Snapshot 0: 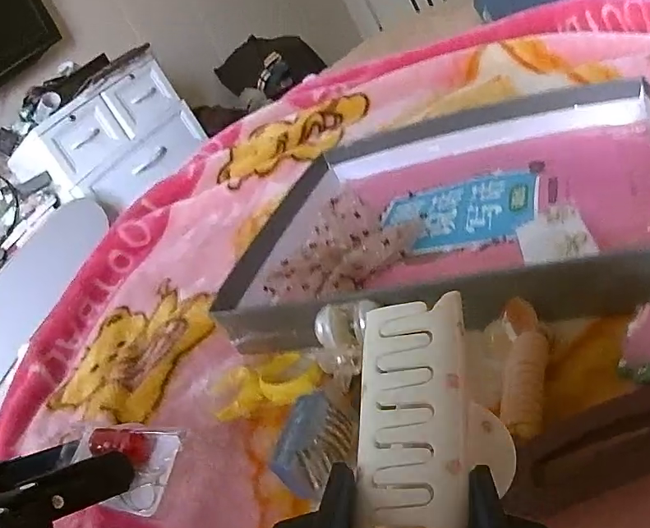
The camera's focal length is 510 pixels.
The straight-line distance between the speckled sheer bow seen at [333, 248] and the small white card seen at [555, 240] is 14.6 centimeters.
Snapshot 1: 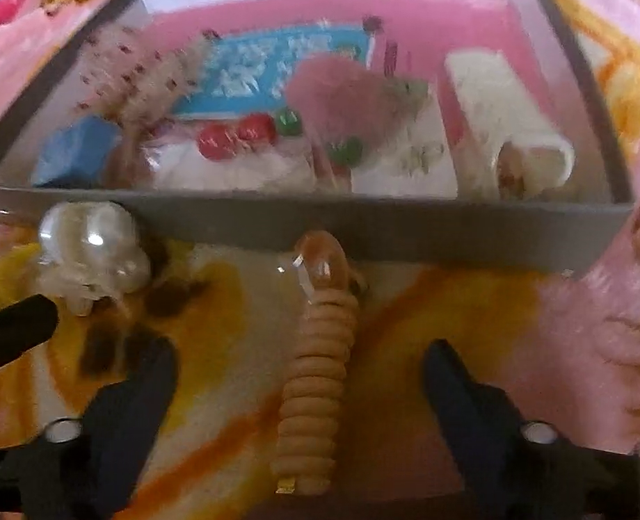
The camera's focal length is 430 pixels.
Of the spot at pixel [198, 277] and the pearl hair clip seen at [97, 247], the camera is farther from the spot at pixel [198, 277].
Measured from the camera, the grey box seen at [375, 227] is 13.3 centimeters away.
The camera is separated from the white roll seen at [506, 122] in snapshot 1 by 12.2 centimeters.
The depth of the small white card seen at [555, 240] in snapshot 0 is 26.0 centimeters.
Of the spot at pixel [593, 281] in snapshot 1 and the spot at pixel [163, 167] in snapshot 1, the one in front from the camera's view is the spot at pixel [593, 281] in snapshot 1.
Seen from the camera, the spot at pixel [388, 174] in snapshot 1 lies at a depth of 15.6 centimeters.
